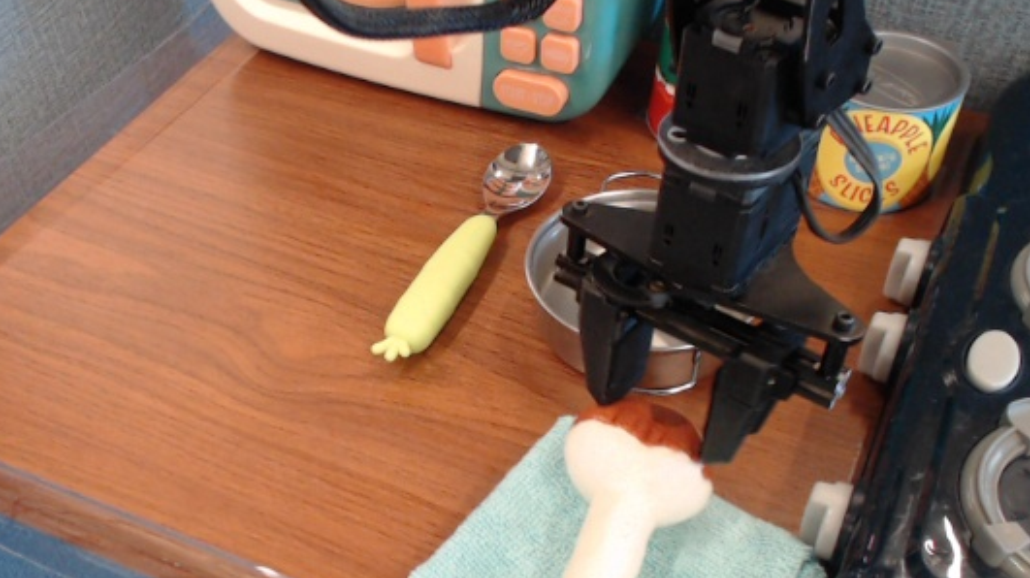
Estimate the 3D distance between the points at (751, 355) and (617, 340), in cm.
5.1
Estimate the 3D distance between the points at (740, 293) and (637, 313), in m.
0.042
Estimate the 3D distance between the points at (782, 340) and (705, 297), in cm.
2.6
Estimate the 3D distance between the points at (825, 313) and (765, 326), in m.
0.019
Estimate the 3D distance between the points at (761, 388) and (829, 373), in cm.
2.0
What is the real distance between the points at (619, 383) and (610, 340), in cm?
2.6
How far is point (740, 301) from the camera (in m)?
0.348
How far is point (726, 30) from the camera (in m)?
0.305
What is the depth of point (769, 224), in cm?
34.9
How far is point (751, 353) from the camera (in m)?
0.353
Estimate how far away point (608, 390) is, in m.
0.401
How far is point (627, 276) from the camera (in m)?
0.381
